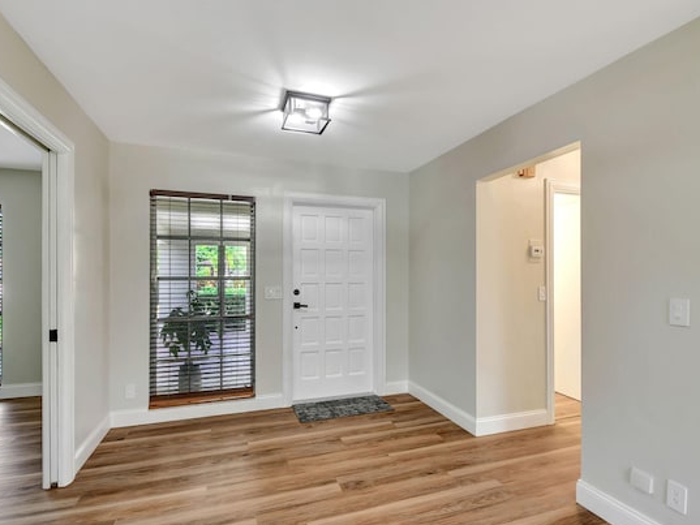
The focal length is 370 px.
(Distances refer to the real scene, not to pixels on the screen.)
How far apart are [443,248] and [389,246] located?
752 millimetres

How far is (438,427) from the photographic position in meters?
3.19

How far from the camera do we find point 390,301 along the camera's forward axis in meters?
4.11

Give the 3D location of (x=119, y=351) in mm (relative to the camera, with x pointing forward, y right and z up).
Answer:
(3239, -1994, -770)

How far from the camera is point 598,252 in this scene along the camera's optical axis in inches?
80.7

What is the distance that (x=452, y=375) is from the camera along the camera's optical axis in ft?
11.0

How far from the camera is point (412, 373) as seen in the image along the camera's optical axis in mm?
4061

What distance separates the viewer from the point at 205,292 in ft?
11.4

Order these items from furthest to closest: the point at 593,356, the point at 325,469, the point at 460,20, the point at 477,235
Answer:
the point at 477,235, the point at 325,469, the point at 593,356, the point at 460,20

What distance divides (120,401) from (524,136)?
3893mm

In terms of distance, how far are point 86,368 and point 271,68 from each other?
95.4 inches

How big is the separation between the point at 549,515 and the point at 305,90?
286 cm

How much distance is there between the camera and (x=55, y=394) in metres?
2.31

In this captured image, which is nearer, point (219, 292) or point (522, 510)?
point (522, 510)

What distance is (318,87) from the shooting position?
7.43 feet

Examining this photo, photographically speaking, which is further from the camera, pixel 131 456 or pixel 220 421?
pixel 220 421

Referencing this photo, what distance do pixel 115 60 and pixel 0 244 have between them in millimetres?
3394

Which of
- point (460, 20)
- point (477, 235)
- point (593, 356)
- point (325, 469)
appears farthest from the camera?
point (477, 235)

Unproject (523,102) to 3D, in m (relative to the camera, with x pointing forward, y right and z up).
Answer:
(2.43, 1.15, 1.06)

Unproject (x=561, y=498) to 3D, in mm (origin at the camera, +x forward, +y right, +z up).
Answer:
(2186, 1278, -1424)

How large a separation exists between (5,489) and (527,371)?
380 cm

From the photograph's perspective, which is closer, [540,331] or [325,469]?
[325,469]

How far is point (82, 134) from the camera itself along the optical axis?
8.63 ft
